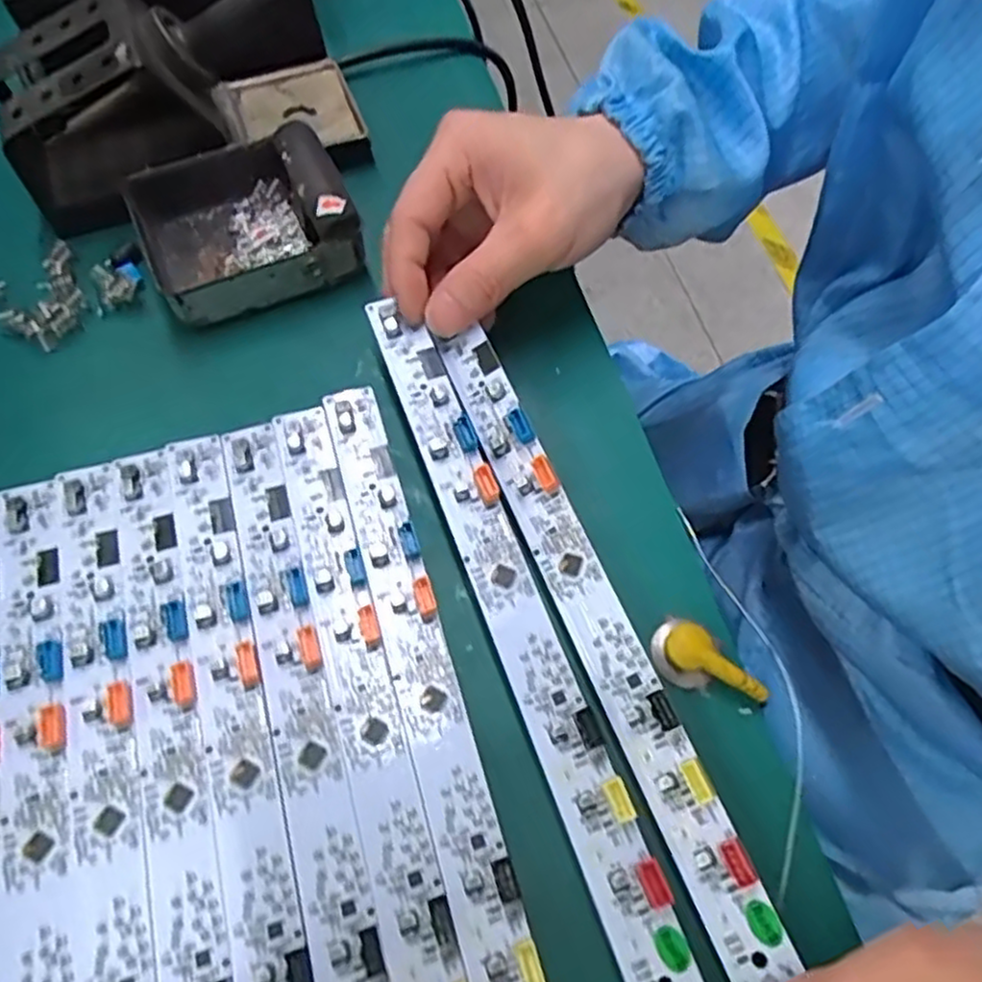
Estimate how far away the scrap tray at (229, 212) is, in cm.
33.7
